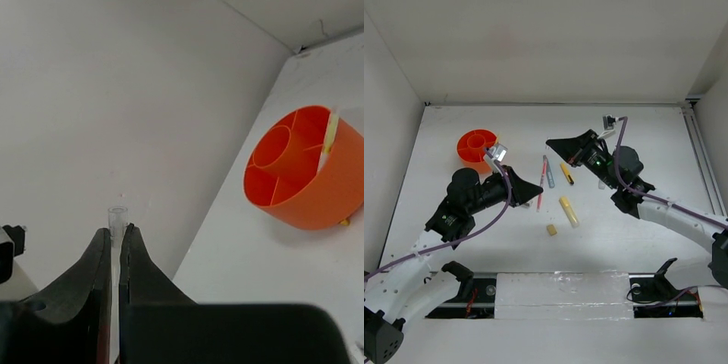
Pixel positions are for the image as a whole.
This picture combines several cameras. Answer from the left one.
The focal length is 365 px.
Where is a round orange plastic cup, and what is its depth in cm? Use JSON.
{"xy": [325, 186], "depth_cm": 40.5}
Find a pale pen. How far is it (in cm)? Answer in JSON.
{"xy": [331, 135], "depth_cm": 39.2}
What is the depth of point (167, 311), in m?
0.03
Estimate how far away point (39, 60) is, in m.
0.68
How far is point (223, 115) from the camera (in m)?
0.77
